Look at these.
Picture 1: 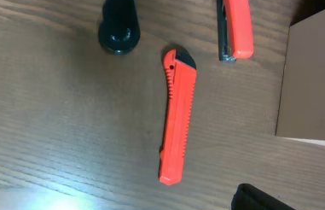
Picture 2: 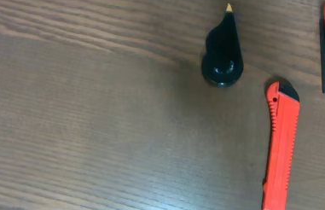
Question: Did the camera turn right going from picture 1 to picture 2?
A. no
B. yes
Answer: A

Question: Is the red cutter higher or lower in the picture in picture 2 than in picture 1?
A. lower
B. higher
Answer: A

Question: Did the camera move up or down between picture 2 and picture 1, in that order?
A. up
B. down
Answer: B

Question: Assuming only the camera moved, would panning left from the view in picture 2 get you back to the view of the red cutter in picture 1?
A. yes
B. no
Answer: B

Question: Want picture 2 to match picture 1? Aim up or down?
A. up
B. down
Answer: B

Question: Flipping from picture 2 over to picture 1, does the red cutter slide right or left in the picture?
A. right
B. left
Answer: B

